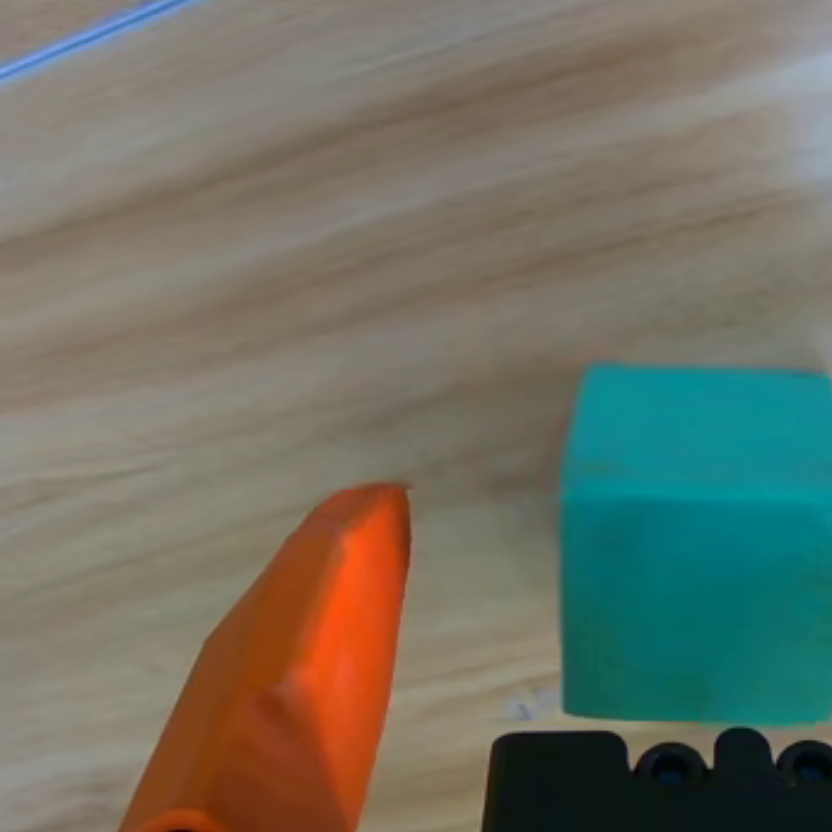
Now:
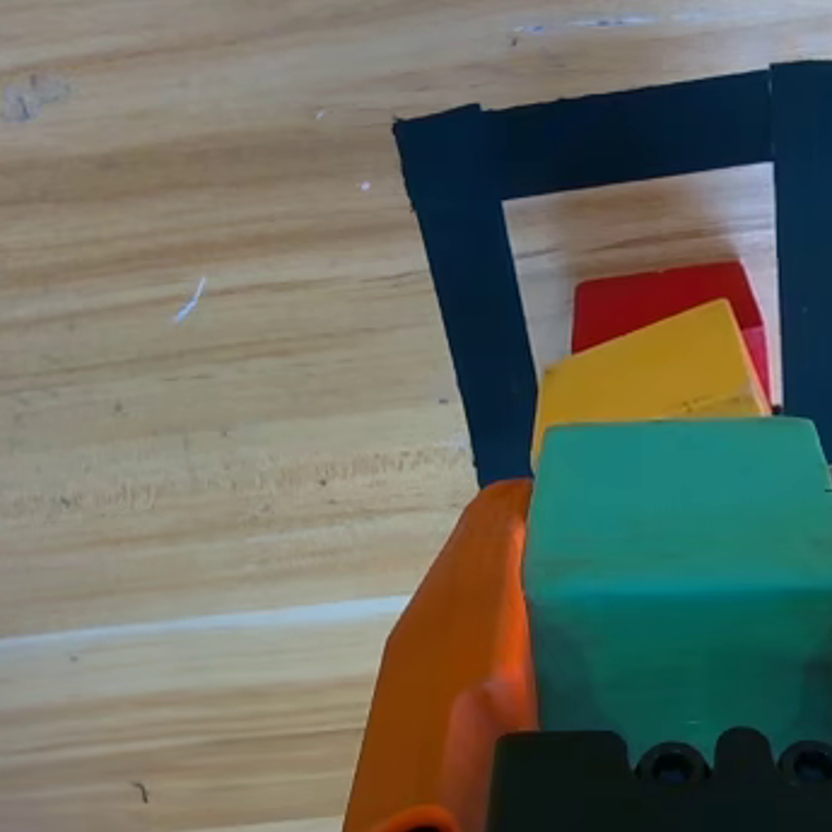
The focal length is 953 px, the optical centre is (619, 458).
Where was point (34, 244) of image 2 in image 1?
hidden
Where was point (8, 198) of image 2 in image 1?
hidden
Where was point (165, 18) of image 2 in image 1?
hidden
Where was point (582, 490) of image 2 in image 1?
moved
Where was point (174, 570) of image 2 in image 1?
out of view
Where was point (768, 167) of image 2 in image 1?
out of view
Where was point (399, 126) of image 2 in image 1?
out of view
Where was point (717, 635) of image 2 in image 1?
moved
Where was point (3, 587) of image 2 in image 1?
out of view
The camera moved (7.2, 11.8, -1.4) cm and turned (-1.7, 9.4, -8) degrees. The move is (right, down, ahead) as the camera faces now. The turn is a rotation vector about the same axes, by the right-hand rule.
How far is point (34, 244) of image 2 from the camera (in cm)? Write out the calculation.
Same point in image 1: hidden, so can't triangulate
Depth ~ 22.0 cm
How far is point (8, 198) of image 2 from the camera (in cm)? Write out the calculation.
Same point in image 1: hidden, so can't triangulate
Depth ~ 21.5 cm
